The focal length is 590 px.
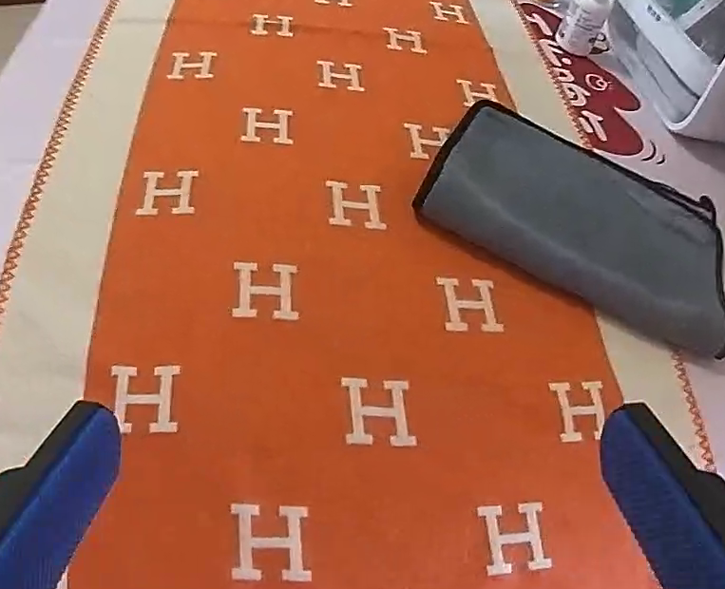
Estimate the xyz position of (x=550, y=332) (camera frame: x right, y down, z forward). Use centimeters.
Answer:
(14.2, 3.0, 42.5)

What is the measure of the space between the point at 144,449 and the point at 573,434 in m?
0.28

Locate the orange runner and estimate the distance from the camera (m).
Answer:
(339, 323), 0.400 m

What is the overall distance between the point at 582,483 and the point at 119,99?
0.50m

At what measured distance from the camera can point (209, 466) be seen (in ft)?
1.08

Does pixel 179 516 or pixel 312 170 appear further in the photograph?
pixel 312 170

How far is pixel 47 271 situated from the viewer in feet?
1.24

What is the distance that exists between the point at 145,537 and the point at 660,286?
1.423 ft

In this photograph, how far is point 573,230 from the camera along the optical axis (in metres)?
0.47

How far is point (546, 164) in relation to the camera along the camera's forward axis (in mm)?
519

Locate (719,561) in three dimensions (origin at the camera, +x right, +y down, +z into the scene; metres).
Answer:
(0.052, 0.040, 0.067)

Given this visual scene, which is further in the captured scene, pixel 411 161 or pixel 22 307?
pixel 411 161

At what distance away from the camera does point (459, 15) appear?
671 millimetres

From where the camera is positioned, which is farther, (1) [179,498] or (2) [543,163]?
(2) [543,163]

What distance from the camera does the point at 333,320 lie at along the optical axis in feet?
1.32

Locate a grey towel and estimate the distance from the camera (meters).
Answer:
(586, 228), 0.481 meters

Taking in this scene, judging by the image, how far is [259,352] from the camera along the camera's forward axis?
0.38 meters

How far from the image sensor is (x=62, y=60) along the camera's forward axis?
1.668 ft

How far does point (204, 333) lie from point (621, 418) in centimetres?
31.3
